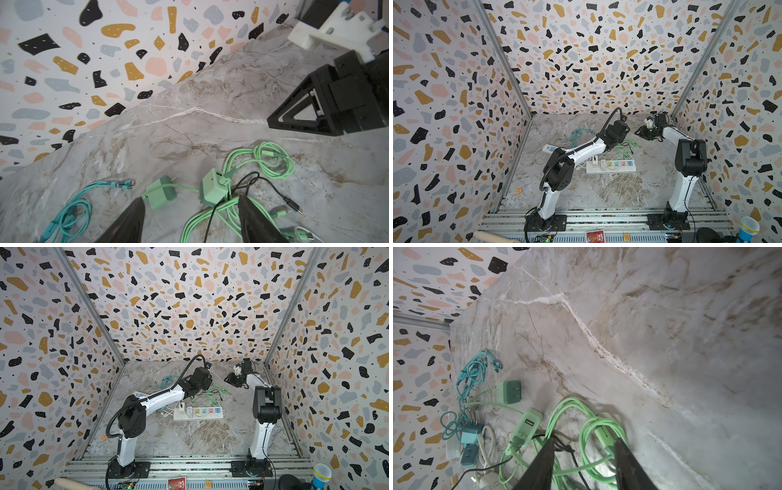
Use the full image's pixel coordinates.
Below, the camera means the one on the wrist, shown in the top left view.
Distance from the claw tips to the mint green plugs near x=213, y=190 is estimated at 0.126 m.
